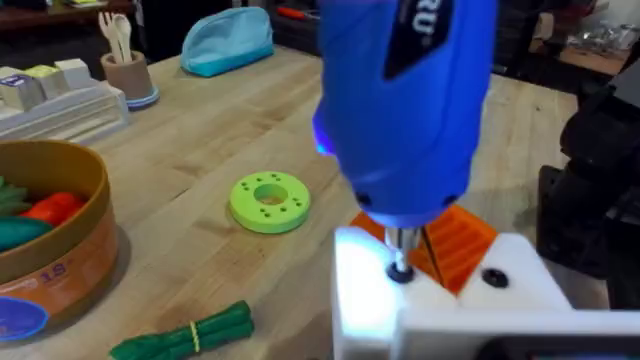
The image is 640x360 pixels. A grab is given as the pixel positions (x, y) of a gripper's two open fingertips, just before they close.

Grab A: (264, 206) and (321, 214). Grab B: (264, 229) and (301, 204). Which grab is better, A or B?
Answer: A

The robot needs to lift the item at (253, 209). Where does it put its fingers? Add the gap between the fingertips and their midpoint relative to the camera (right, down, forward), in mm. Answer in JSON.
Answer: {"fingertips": [[251, 236], [312, 198]], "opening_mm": 90, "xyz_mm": [-36, 36, 399]}

